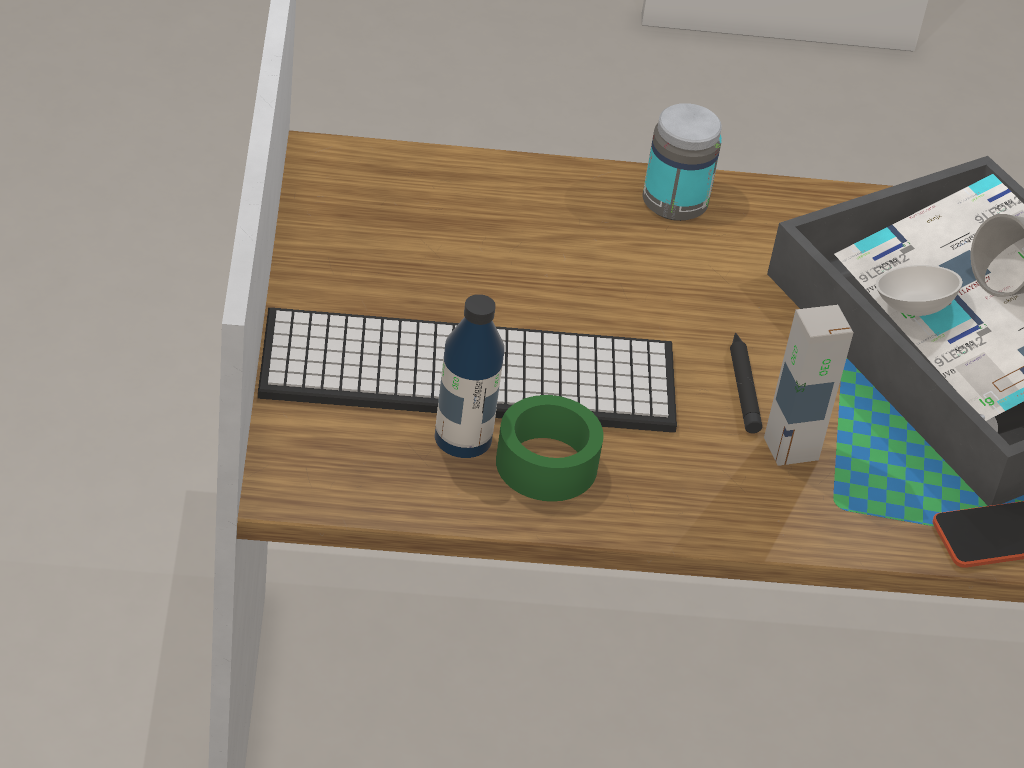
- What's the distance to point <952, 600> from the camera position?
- About 3.53 m from the camera.
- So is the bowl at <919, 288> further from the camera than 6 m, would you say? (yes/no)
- no
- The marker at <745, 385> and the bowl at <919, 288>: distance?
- My estimate is 0.24 m.
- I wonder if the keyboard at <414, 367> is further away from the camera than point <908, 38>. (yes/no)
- no
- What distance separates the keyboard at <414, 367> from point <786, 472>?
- Around 0.40 m.
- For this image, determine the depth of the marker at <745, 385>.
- The marker at <745, 385> sits about 2.55 m away.
